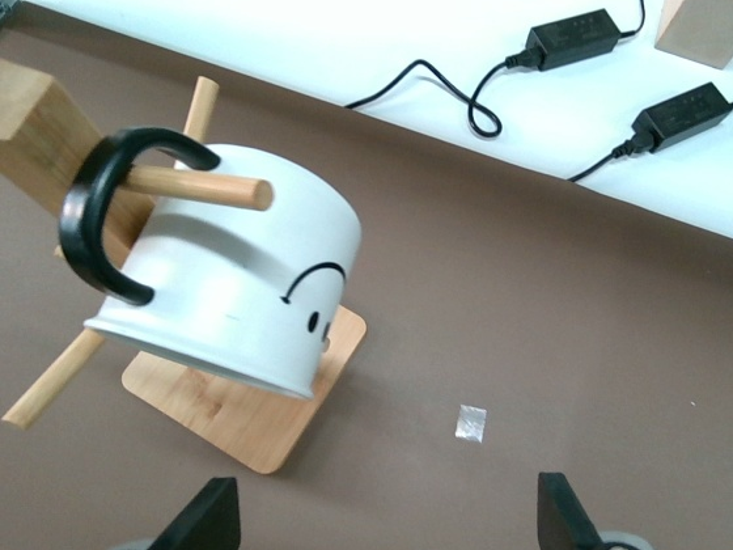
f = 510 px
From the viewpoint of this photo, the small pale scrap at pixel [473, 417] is 0.460 meters away.
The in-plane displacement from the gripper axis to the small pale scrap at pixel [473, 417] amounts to 0.055 meters right and 0.074 meters down.
